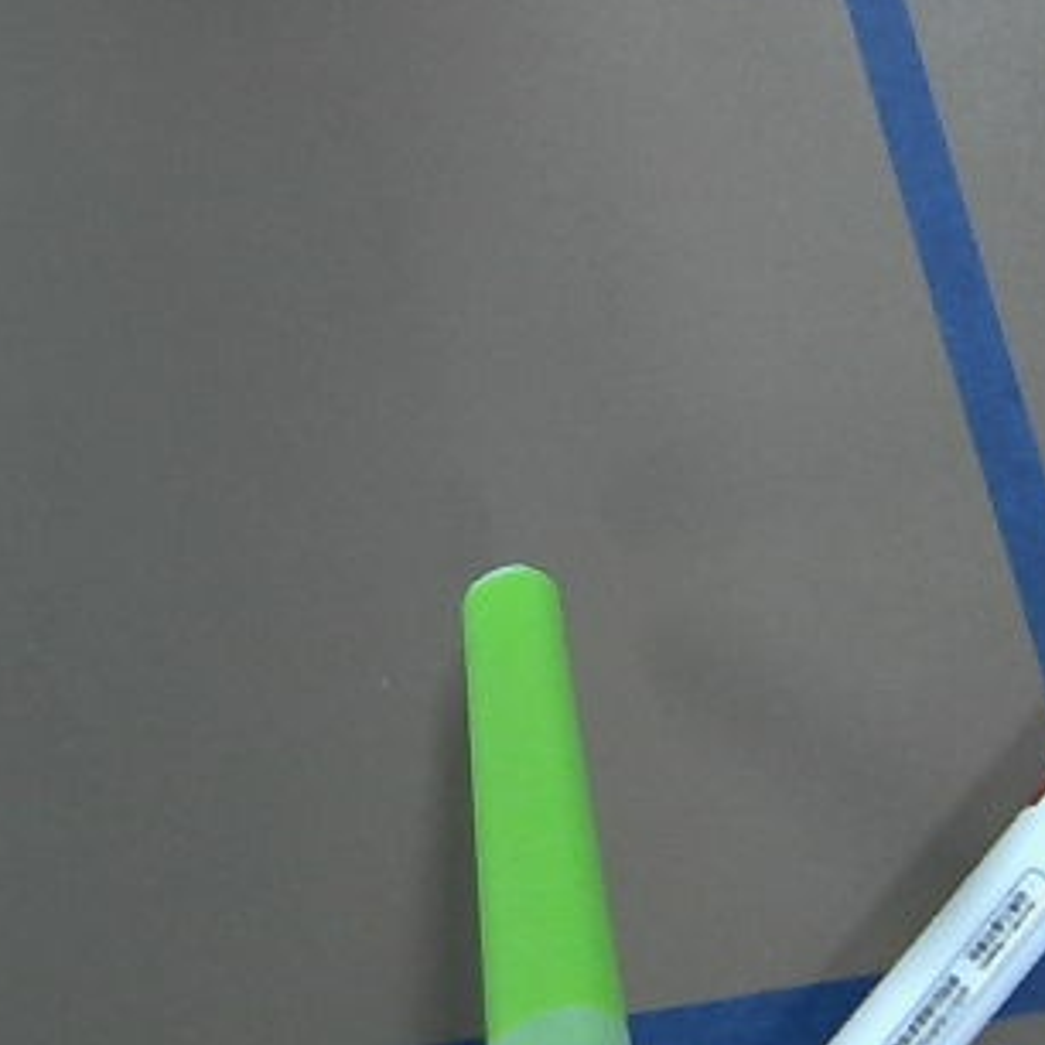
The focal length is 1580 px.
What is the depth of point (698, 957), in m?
0.263
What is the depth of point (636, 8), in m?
0.294
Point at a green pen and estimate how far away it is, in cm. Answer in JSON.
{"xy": [554, 1005], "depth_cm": 16.8}
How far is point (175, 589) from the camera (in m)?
0.288
